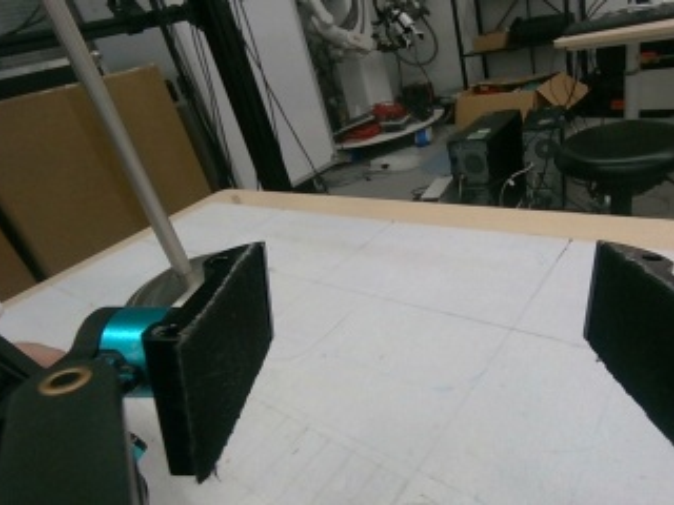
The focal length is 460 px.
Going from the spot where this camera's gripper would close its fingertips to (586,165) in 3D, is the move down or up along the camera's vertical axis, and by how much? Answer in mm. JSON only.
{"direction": "up", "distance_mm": 214}

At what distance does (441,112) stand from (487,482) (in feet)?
10.755

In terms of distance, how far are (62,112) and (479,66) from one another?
2.752 m

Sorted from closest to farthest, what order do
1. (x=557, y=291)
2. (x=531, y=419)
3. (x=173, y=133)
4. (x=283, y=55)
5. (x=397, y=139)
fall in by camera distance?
(x=531, y=419)
(x=557, y=291)
(x=173, y=133)
(x=283, y=55)
(x=397, y=139)

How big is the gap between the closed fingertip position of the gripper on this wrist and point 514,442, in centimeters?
17.5

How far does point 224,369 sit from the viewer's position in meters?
0.083

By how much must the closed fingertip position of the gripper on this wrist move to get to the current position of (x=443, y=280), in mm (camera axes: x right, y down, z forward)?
(72, 18, 278)

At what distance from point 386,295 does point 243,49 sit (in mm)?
1342

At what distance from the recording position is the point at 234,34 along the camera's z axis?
4.818ft

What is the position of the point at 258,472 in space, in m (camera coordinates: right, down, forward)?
(-0.046, 0.129, 0.274)

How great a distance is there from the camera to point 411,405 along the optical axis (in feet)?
0.923

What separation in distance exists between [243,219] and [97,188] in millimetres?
1488

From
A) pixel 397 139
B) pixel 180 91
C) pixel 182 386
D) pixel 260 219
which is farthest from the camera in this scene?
pixel 397 139

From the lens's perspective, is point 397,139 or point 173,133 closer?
point 173,133

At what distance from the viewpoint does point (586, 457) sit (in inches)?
8.53

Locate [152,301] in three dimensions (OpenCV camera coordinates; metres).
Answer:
(-0.195, 0.053, 0.510)

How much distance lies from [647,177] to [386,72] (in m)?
2.672

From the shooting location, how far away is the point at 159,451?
31.4 centimetres

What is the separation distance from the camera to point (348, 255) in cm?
48.2

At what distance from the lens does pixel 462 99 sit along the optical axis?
2688 millimetres

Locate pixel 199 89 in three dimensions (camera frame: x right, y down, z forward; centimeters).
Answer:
(-59.0, -70.6, 203.8)

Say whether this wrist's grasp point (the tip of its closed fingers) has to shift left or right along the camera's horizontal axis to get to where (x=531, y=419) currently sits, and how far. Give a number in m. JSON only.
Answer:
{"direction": "right", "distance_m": 0.089}

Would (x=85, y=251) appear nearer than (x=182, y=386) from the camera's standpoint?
No

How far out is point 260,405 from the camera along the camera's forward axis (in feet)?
1.063

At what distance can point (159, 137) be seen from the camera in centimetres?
206.3

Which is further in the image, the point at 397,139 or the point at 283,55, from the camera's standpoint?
the point at 397,139

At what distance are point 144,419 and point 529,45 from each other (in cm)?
322.8
